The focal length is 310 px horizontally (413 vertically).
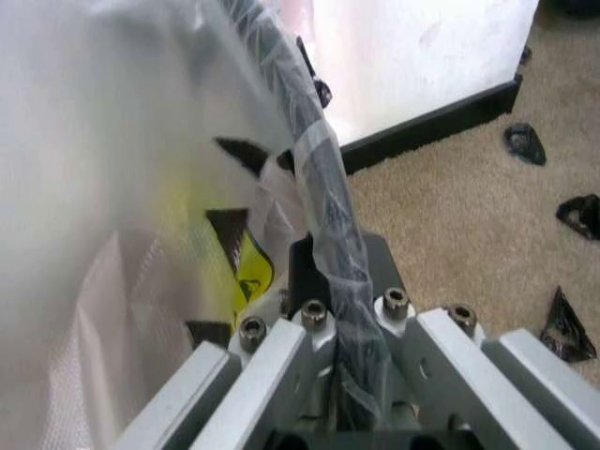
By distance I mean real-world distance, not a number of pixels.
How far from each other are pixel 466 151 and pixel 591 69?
0.953 ft

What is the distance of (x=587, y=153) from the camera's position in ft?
1.551

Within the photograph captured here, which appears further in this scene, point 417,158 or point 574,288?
point 417,158

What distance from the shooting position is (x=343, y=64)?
1.371 ft

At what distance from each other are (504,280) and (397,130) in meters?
0.230

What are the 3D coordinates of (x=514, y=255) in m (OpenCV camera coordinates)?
(0.304, 0.028, 0.415)

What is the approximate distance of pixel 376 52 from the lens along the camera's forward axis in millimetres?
419

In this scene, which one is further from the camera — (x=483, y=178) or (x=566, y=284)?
(x=483, y=178)

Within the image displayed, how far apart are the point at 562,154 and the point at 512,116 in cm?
9.1

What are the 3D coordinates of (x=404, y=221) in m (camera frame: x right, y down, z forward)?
(0.170, -0.008, 0.473)

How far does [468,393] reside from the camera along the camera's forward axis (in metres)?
0.062

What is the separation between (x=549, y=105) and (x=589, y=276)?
10.68 inches

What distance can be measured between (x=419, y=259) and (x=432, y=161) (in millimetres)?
154

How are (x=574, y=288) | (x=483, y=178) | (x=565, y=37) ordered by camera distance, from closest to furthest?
(x=574, y=288) < (x=483, y=178) < (x=565, y=37)

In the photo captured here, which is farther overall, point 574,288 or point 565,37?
point 565,37

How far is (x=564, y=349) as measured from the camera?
1.139ft

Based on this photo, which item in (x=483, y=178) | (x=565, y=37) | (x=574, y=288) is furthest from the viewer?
(x=565, y=37)

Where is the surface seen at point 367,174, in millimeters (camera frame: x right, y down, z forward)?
(125, -70, 528)

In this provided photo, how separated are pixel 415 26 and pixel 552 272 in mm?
305

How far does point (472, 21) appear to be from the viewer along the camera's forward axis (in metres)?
0.427

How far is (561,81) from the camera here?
1.834 feet

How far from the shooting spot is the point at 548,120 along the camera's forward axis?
0.518 metres

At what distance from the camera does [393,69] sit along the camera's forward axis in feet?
1.452
